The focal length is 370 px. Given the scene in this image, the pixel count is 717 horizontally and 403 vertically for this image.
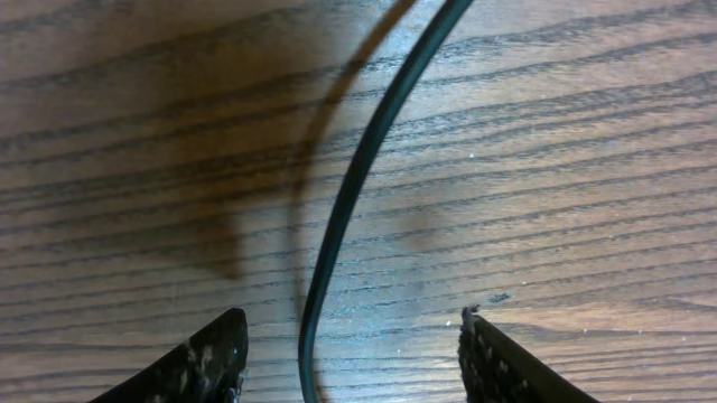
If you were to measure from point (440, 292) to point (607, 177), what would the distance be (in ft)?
0.208

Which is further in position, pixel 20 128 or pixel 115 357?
pixel 115 357

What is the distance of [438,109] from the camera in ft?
0.322

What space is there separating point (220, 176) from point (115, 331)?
6.0 centimetres

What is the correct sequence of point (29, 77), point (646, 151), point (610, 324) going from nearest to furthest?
point (29, 77), point (646, 151), point (610, 324)

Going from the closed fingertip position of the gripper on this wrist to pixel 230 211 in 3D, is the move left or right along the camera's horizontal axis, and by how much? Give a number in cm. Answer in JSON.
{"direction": "left", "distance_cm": 3.5}

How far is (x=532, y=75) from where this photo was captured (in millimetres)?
98

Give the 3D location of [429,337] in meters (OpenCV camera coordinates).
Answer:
(0.024, 0.047, 0.125)

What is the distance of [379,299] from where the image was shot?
0.117m

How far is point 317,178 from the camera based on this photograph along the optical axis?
10.0 cm

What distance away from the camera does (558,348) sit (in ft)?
0.444

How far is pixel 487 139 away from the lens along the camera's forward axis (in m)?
0.103

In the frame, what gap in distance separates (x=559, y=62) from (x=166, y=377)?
0.116m

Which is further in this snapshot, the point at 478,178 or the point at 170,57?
the point at 478,178

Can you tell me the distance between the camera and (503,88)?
99mm

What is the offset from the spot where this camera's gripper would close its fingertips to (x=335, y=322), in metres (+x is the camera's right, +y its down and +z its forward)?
(-0.007, 0.005, 0.023)

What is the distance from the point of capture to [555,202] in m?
0.113

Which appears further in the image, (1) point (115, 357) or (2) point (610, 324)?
(2) point (610, 324)

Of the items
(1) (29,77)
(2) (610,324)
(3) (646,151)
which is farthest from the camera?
(2) (610,324)

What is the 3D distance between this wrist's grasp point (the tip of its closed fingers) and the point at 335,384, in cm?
4.4

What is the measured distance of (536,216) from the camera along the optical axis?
0.374 feet

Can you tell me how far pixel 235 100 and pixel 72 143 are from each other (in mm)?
42

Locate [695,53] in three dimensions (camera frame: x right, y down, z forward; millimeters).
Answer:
(95, -42, 102)

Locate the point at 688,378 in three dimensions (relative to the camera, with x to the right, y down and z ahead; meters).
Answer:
(0.137, 0.074, 0.151)

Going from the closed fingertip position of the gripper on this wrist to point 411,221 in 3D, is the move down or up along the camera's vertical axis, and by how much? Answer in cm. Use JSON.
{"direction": "up", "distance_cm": 2.8}

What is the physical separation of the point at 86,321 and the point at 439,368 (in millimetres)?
115

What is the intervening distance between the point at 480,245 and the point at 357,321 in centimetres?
4.6
